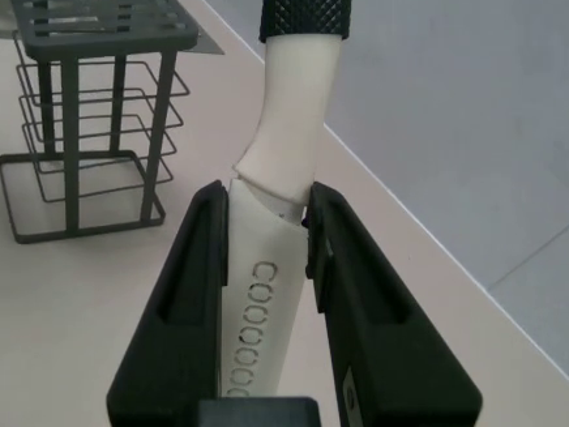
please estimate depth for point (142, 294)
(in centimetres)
Around 39 cm.
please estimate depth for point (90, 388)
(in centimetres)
Around 31 cm.
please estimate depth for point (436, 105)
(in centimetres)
Around 58 cm.
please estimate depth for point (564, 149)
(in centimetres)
Around 47 cm.
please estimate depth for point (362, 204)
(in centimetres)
Around 62 cm.
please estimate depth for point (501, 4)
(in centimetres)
Around 49 cm.
